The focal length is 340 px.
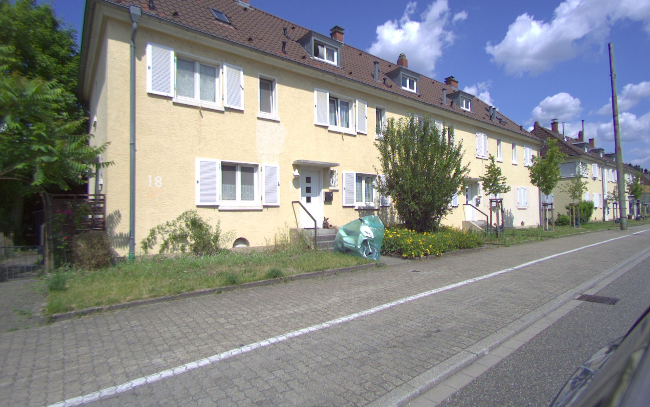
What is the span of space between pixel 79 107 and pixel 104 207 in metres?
8.43

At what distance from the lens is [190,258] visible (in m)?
8.63

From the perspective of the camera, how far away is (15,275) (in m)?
7.75

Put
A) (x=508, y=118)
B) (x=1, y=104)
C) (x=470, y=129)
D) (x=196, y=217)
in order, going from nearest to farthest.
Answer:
(x=1, y=104)
(x=196, y=217)
(x=470, y=129)
(x=508, y=118)

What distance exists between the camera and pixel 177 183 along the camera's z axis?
9.39 metres

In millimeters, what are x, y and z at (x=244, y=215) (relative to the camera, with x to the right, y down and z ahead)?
(-2397, 494, 10556)

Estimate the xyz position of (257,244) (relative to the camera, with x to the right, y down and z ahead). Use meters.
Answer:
(-2.02, 1.39, 10.82)

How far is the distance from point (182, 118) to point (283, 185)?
3712mm

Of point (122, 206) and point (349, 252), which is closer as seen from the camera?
point (122, 206)

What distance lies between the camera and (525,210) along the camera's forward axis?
2323 centimetres

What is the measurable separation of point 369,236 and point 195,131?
575cm

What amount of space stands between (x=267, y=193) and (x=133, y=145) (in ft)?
13.4

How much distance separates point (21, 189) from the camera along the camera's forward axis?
12919 mm

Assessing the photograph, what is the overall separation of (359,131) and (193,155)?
6.78 m

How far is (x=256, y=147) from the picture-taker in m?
10.9

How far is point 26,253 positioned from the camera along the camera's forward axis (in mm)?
7453

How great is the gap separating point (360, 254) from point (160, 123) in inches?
259

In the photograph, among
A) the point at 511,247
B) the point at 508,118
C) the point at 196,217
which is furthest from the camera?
the point at 508,118

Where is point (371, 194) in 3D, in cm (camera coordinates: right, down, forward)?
(217, -21, 1443)

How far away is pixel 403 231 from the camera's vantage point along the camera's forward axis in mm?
10650

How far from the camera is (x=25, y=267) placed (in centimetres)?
909

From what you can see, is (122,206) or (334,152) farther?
(334,152)

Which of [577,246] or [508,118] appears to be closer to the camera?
[577,246]
